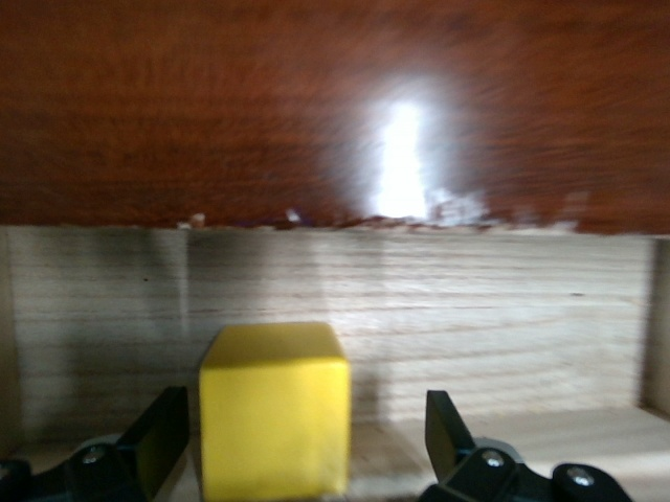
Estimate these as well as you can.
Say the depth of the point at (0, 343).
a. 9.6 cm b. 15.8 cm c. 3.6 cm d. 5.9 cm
b
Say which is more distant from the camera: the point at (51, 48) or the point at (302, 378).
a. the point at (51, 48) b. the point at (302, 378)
b
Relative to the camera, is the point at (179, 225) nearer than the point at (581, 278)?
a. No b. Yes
b
